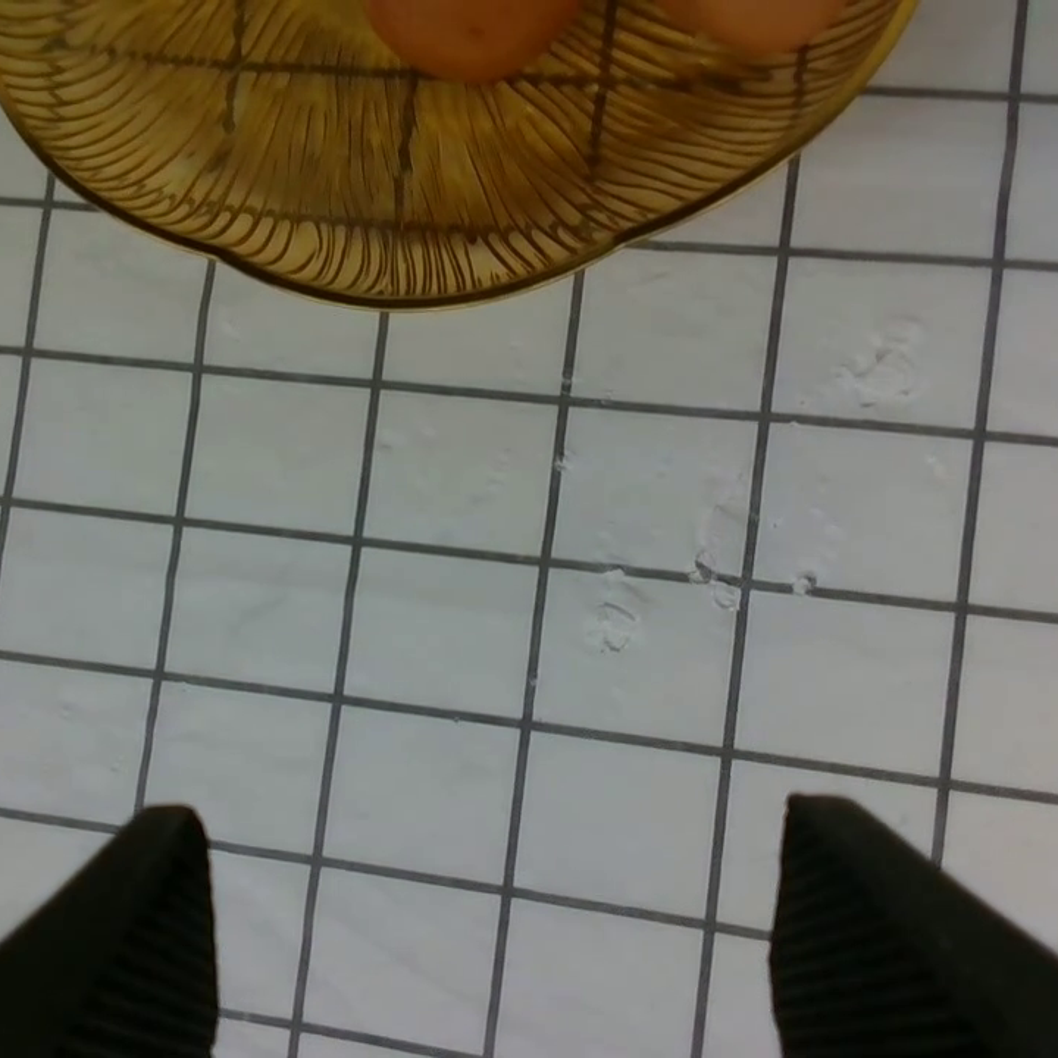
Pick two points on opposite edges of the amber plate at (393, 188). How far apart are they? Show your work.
Real size ≈ 17.4 cm
Edge pixels: (38, 154), (794, 154)
Size in the image = 794 - 38 = 756 px
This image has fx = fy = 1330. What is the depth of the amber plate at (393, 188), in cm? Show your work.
Distance = focal length · real size / size in the image = 1330 · 17.4 / 756 = 30.6 cm
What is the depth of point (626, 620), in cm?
32.0
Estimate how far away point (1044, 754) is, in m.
0.300
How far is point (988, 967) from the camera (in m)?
0.085
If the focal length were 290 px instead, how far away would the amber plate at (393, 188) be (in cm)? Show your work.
Distance = focal length · real size / size in the image = 290 · 17.4 / 756 = 6.7 cm
